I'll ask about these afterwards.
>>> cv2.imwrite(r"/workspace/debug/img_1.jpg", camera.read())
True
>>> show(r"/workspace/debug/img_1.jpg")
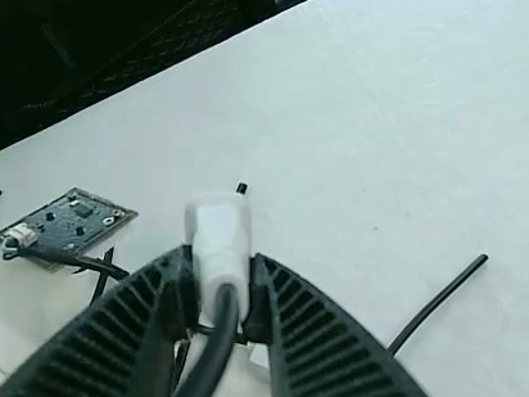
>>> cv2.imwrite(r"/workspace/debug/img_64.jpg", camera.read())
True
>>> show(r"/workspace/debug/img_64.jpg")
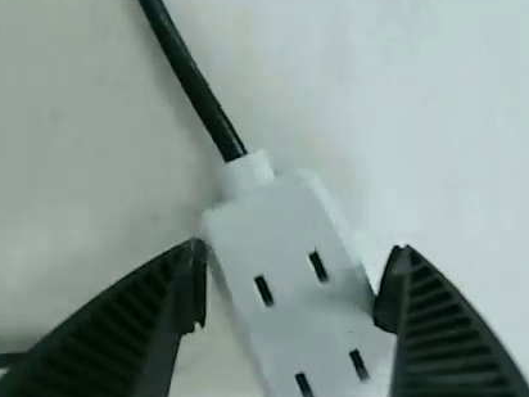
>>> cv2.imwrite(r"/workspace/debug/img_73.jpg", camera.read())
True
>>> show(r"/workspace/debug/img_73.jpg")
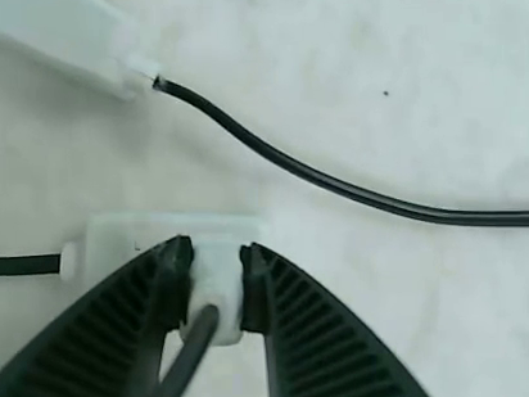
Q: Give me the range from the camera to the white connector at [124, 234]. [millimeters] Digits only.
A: 155
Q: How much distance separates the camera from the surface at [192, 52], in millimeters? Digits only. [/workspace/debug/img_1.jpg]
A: 683
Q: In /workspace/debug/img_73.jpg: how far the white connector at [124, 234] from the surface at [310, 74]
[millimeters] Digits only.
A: 66
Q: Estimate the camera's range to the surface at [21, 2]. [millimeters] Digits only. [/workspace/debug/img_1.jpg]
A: 601
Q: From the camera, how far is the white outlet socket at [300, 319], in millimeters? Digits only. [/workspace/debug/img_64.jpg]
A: 124
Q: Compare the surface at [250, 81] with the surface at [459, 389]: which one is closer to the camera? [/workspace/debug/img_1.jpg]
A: surface at [459, 389]
